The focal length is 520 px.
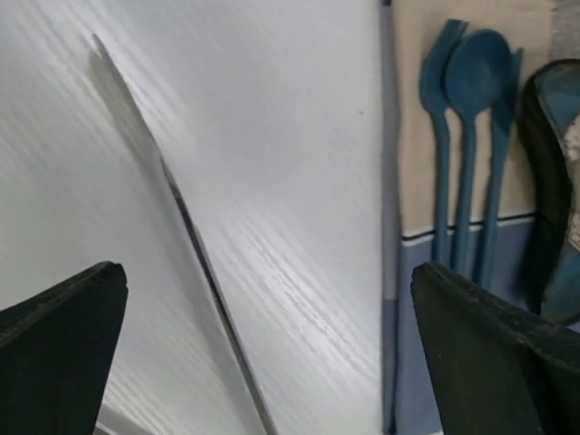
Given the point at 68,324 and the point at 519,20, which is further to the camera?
the point at 519,20

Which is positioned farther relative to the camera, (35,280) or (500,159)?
(500,159)

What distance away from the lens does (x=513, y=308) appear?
10.5 centimetres

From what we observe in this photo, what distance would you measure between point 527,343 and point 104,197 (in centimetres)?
18.4

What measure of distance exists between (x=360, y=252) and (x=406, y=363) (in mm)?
70

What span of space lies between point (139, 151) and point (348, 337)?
14.2 cm

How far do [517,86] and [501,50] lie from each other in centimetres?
2.6

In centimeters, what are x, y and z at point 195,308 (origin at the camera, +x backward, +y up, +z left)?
(-24.4, -4.2, 4.4)

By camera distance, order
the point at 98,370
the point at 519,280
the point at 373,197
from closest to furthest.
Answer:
the point at 98,370 < the point at 373,197 < the point at 519,280

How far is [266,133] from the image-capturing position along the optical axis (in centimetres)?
24.8

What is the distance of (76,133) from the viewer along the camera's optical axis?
0.217m

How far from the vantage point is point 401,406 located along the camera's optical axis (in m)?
0.290

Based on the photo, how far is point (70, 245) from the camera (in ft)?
0.725

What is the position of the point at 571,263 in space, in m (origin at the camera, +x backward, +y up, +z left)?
(-0.314, -0.027, -0.169)

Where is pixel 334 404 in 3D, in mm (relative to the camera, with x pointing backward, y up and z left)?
(-279, -100, -24)

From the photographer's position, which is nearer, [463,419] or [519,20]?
[463,419]

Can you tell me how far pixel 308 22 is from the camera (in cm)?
25.0

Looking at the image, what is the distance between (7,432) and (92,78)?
16.3cm

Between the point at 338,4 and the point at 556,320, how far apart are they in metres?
0.203

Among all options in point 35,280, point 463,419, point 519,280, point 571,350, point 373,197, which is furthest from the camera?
point 519,280

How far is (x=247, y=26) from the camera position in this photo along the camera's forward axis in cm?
23.9

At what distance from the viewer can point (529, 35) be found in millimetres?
290

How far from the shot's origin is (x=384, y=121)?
0.270m
